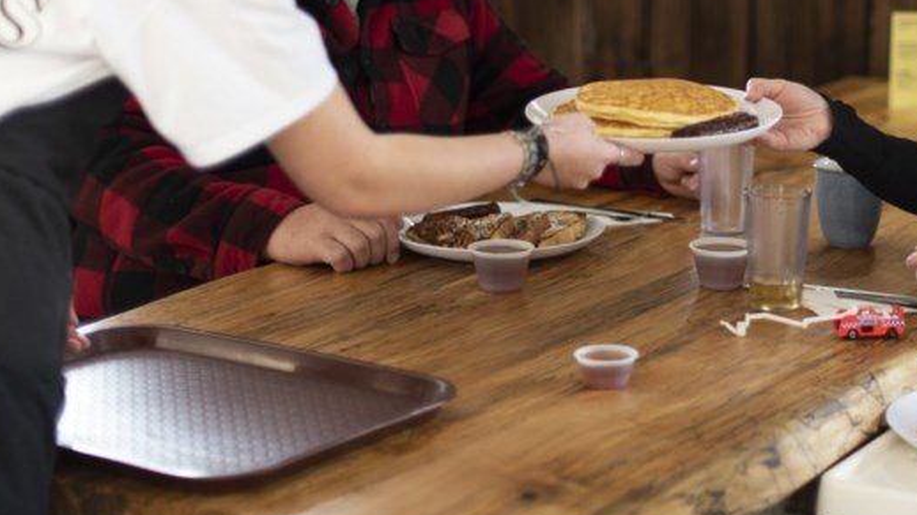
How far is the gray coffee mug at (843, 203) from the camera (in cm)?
243.8
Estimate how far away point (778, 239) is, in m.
2.119
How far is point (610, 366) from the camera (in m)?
1.850
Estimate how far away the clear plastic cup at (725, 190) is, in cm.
237.9
